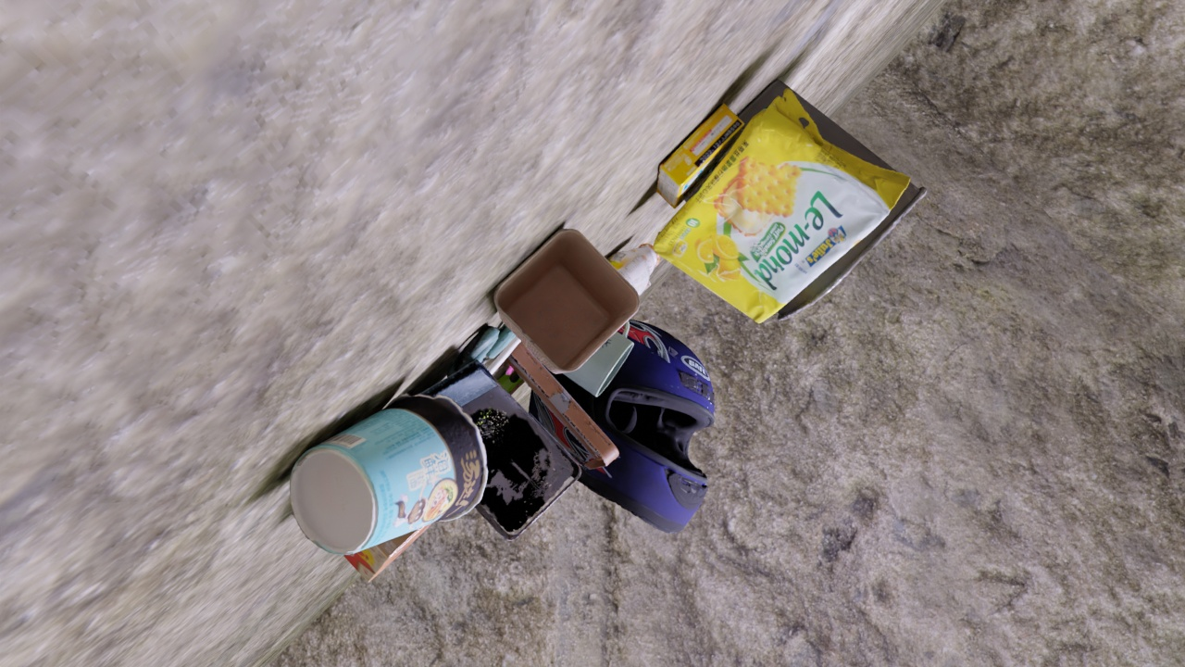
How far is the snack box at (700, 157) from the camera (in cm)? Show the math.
Edges: (730, 109), (660, 195)
Physical span ≈ 11.5 cm
Span in pixels = √((730 − 660)² + (195 − 109)²) = 111 px
Focal length ≈ 850 px
Distance from the camera = focal length × physical span / span in pixels = 850 × 11.5 / 111 = 88.1 cm
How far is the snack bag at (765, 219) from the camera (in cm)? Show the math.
Edges: (840, 146), (720, 297)
Physical span ≈ 19.8 cm
Span in pixels = √((840 − 720)² + (297 − 146)²) = 193 px
Distance from the camera = focal length × physical span / span in pixels = 850 × 19.8 / 193 = 87.2 cm
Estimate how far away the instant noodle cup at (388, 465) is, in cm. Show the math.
Edges: (291, 506), (481, 439)
Physical span ≈ 15.1 cm
Span in pixels = √((481 − 291)² + (506 − 439)²) = 201 px
Distance from the camera = focal length × physical span / span in pixels = 850 × 15.1 / 201 = 63.9 cm
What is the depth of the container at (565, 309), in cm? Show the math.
Edges: (521, 341), (608, 260)
Physical span ≈ 10.0 cm
Span in pixels = √((608 − 521)² + (341 − 260)²) = 119 px
Distance from the camera = focal length × physical span / span in pixels = 850 × 10.0 / 119 = 71.4 cm
